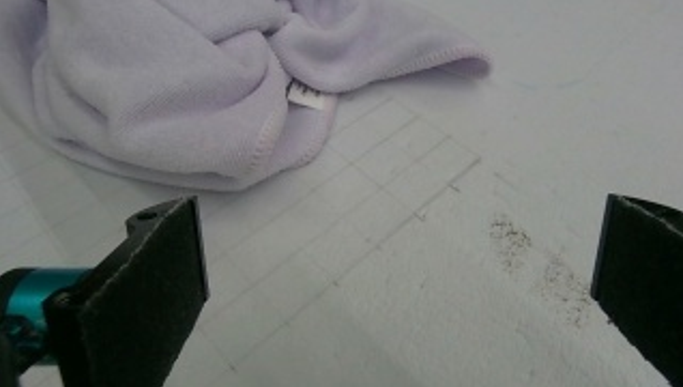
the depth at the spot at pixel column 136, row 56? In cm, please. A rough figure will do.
20 cm
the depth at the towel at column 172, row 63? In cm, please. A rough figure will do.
20 cm
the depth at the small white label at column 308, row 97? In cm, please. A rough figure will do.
23 cm
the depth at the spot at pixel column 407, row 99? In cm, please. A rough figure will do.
24 cm
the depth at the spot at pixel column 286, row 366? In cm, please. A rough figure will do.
16 cm
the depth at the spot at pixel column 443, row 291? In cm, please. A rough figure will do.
18 cm
